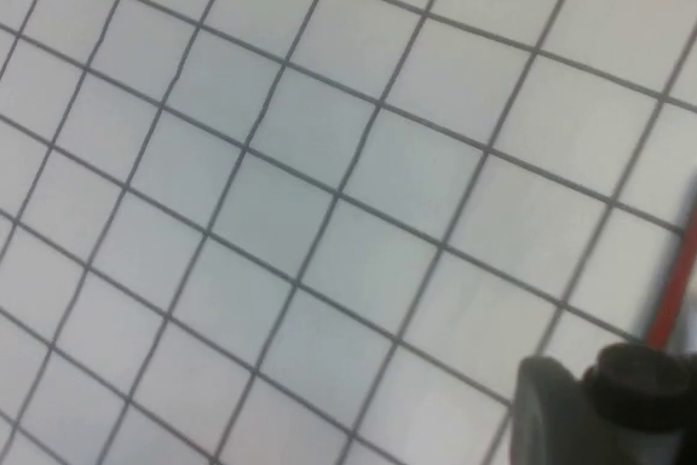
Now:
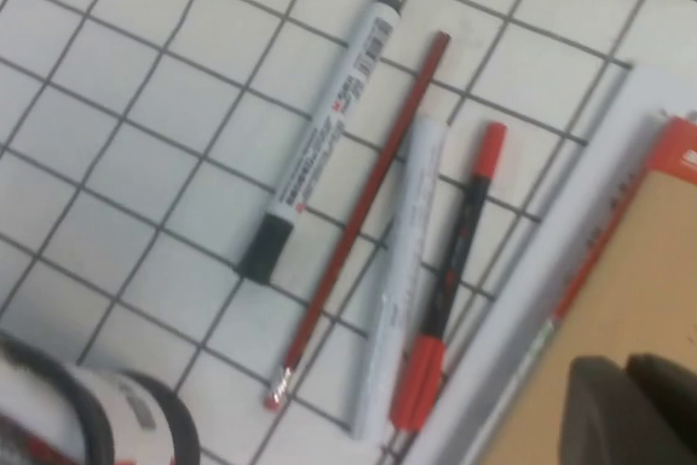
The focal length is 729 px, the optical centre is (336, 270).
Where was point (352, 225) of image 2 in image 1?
hidden
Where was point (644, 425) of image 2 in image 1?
on the gripper
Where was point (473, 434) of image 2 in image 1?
out of view
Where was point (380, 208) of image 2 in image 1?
hidden
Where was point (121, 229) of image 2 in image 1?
[305, 431]
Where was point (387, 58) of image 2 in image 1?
[635, 209]
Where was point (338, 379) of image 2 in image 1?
out of view
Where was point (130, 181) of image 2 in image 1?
[310, 371]
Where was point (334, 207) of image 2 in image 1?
hidden
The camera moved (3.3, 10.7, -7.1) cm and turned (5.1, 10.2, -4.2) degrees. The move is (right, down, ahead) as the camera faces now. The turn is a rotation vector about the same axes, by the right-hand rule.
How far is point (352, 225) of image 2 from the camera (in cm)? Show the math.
Match in image 1: hidden, so can't triangulate
Estimated depth ~ 32.7 cm
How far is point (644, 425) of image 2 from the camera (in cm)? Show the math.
Match in image 1: it moves with the camera, so can't triangulate
Estimated depth ~ 9.1 cm
